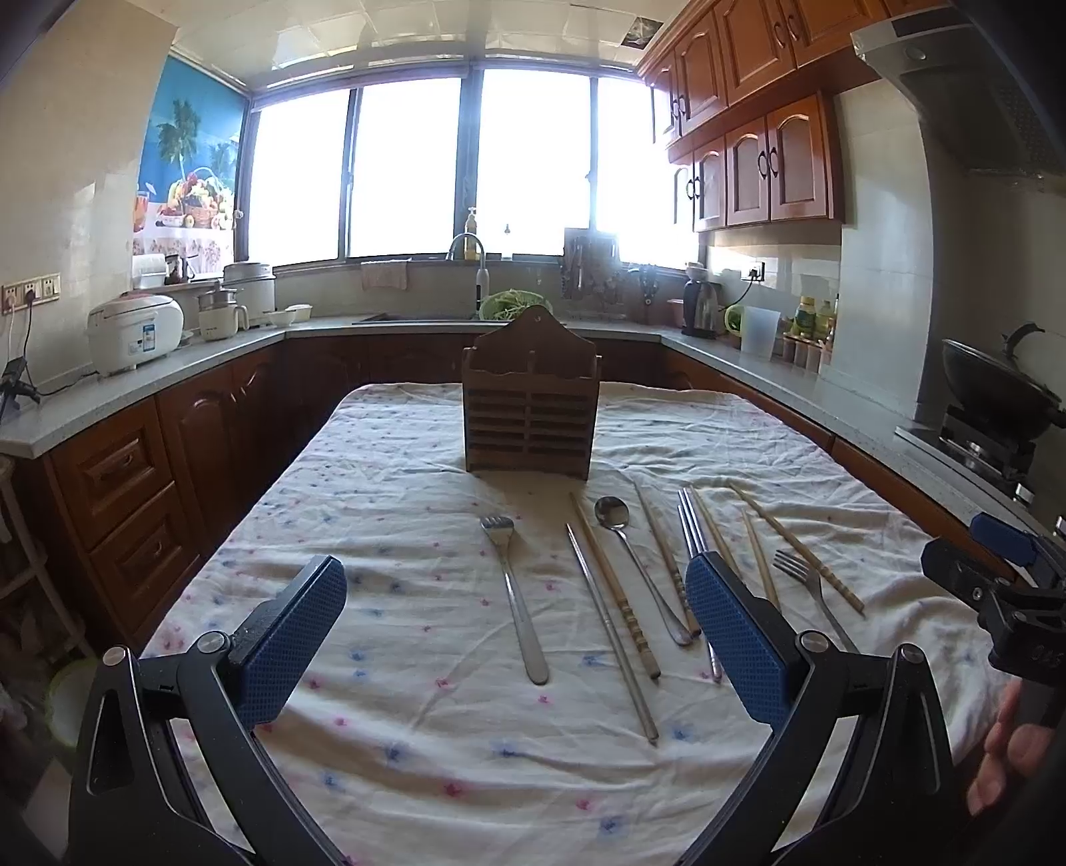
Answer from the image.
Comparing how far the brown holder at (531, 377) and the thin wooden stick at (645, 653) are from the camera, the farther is the brown holder.
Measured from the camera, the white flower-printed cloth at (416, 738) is 17 cm away.
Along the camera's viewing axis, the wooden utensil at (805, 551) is 31 cm out.
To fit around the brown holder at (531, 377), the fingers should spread 14 cm.
